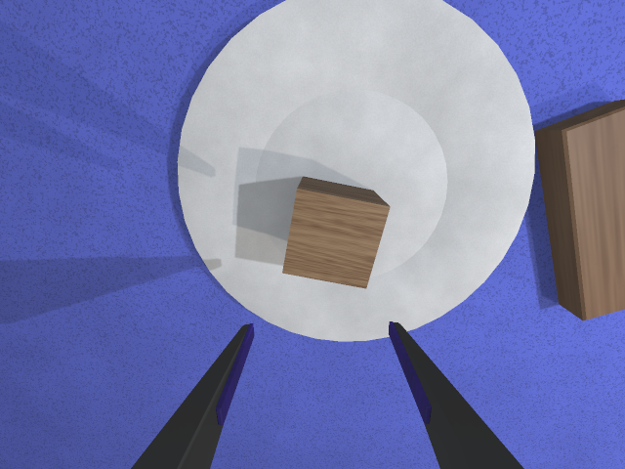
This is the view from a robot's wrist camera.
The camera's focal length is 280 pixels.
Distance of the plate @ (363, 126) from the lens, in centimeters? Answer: 18.2 centimeters.
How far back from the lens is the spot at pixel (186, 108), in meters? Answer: 0.185 meters.
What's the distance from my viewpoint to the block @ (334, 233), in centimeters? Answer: 15.3 centimeters.
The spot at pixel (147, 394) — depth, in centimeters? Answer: 26.9 centimeters.
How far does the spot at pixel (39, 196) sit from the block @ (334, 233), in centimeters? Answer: 22.5 centimeters.
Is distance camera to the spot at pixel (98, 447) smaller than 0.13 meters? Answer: Nope.
